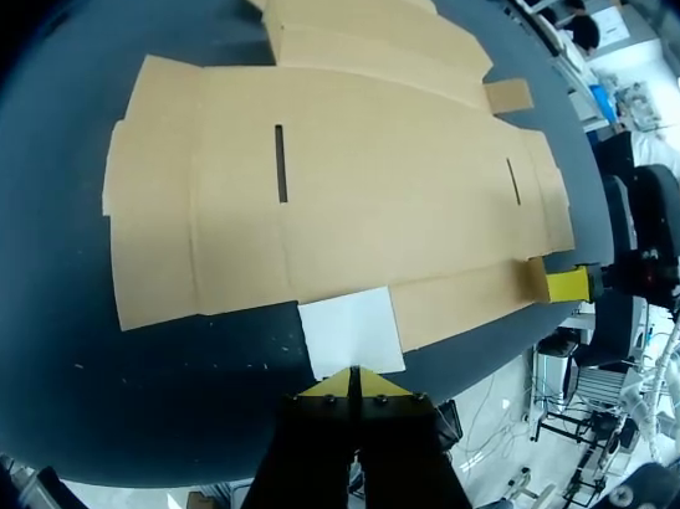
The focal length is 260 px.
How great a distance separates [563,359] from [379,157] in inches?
61.69

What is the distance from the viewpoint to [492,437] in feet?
3.616

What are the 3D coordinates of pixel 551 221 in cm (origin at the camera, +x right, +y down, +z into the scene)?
(21.1, -3.9, 19.9)

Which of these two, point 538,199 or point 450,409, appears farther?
point 450,409

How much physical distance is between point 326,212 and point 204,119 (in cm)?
8.5

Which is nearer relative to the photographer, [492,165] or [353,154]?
[353,154]

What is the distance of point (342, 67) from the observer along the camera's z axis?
14.3 cm

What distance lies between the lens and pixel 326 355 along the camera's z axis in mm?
118

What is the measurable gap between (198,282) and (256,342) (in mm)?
38

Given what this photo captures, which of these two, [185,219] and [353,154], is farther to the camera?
[353,154]

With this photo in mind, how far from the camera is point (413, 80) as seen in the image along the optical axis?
0.534 ft

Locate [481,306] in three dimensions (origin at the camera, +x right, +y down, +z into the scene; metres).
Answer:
(0.095, 0.033, 0.154)

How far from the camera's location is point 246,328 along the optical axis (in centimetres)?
11.0

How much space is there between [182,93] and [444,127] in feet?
0.572

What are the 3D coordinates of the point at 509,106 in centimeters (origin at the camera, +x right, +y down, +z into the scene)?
(15.6, -14.7, 18.0)

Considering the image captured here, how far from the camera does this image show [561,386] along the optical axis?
37.06 inches

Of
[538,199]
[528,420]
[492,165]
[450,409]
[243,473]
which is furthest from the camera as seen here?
[528,420]

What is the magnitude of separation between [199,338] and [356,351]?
7.6 centimetres

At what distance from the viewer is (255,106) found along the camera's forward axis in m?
0.122

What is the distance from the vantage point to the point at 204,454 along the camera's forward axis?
0.302 feet

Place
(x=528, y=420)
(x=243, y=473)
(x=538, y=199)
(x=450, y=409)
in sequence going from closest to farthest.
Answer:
1. (x=243, y=473)
2. (x=538, y=199)
3. (x=450, y=409)
4. (x=528, y=420)

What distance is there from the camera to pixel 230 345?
0.107 m

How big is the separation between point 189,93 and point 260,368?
0.152 m
